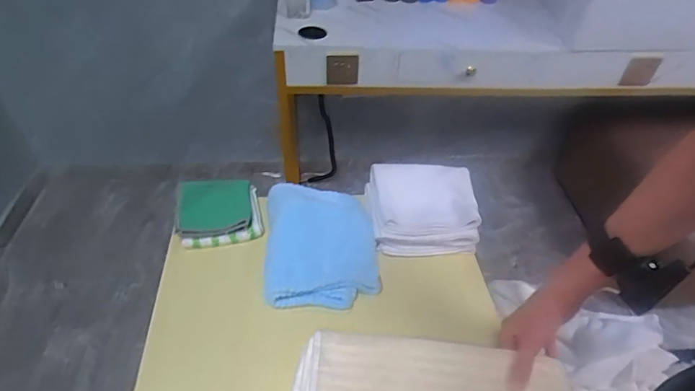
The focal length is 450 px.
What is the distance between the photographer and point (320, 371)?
0.542 metres

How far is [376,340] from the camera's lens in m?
0.583

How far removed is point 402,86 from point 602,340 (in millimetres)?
789

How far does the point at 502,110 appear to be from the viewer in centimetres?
198.2

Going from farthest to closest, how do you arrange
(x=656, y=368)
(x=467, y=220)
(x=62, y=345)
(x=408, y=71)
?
1. (x=62, y=345)
2. (x=408, y=71)
3. (x=656, y=368)
4. (x=467, y=220)

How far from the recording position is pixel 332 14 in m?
1.325

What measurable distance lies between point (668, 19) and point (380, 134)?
1019mm

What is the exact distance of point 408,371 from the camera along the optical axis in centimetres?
55.8

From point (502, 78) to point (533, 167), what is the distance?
33.79 inches

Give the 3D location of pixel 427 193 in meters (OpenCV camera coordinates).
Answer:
(0.134, -0.003, 0.755)

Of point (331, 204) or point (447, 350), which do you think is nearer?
point (447, 350)

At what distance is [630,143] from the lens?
1968mm

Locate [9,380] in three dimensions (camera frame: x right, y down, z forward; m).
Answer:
(-0.986, 0.539, 1.306)

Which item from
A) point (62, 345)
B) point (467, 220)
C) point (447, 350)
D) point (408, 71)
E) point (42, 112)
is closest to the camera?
point (447, 350)

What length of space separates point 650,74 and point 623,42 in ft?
0.416

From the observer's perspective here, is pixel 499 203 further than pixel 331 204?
Yes

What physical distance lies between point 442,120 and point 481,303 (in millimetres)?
1193

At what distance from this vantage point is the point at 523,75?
126.6 cm

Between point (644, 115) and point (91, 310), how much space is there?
7.713 feet

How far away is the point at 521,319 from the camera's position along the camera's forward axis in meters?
0.559

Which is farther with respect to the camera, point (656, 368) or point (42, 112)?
point (42, 112)

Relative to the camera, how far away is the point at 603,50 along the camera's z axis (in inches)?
49.35

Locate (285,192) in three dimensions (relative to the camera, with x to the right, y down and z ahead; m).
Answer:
(-0.107, -0.006, 0.775)
